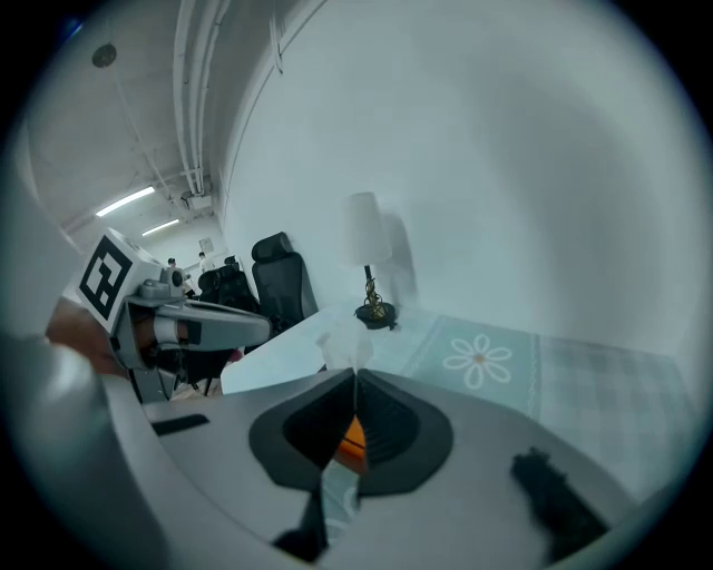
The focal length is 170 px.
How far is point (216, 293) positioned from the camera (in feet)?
4.32

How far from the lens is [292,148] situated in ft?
2.19

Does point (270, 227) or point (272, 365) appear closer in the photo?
point (272, 365)

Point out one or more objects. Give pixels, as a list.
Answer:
- tissue (342, 349)

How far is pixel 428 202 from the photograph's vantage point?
39.0cm

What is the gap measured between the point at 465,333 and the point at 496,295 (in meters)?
0.13

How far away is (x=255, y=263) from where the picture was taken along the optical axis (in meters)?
1.16

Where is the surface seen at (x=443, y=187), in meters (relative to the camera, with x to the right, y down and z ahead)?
(0.211, -0.239, 0.348)

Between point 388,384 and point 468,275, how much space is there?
0.42m

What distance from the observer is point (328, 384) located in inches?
3.46

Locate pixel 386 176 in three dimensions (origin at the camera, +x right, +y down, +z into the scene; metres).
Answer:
(0.085, -0.322, 0.439)

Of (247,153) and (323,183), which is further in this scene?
(247,153)

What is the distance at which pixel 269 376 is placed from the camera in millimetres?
404

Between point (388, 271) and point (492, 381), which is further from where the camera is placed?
point (388, 271)

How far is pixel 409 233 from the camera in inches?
18.33

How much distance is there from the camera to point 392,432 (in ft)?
0.23

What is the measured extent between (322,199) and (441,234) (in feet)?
1.68

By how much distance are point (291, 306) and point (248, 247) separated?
1528 mm
